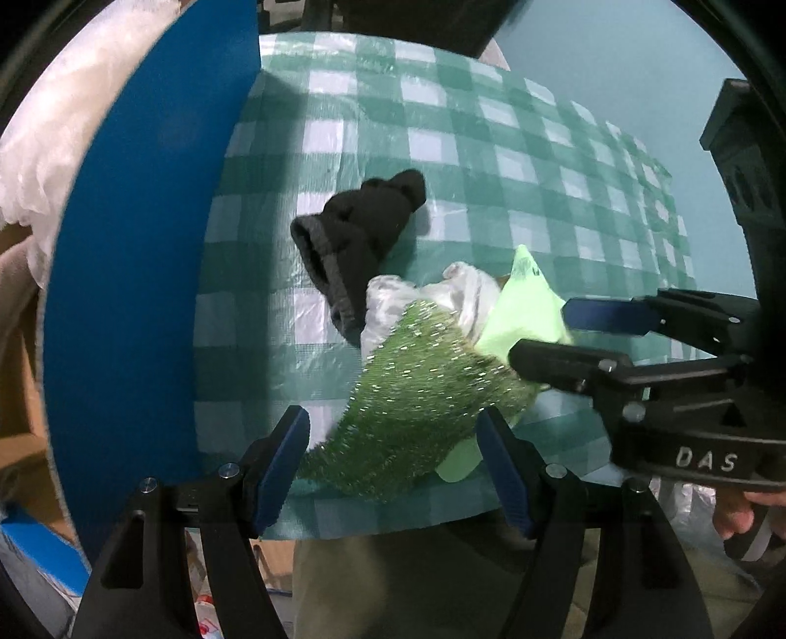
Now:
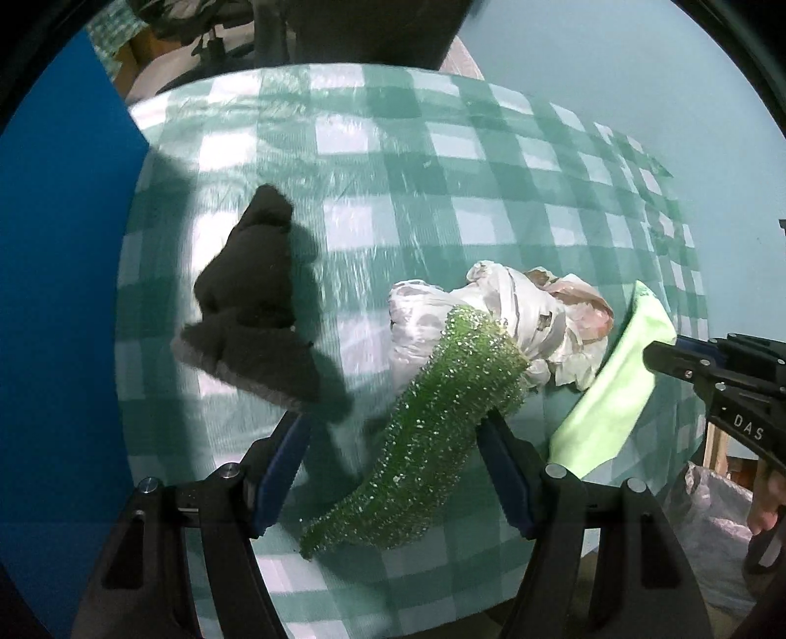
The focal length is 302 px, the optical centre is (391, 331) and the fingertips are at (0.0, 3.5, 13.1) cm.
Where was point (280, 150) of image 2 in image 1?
[374, 91]
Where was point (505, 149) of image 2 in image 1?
[534, 125]
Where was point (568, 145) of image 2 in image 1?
[581, 132]
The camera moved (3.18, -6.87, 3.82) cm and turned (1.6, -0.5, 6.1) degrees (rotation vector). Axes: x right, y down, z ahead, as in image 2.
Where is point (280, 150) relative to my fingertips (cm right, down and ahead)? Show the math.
In image 1: (374, 91)
Lens distortion: too large to triangulate
Depth by eye ≈ 13.4 cm
Right of the camera ≈ -6.0 cm
Down from the camera ≈ -9.8 cm
Offset = (right, down, depth) − fingertips = (-6.0, -9.8, 13.4) − (0.0, 3.5, 13.1) = (-6.0, -13.3, 0.3) cm
Between the fingers? no
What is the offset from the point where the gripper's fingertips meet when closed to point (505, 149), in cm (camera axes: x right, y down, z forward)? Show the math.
In image 1: (534, 125)
Lens distortion: too large to triangulate
Depth by eye ≈ 16.6 cm
Right of the camera ≈ 7.7 cm
Down from the camera ≈ -12.2 cm
Offset = (right, down, depth) − fingertips = (7.7, -12.2, 16.6) − (0.0, 3.5, 13.1) = (7.7, -15.7, 3.5) cm
Between the fingers? no
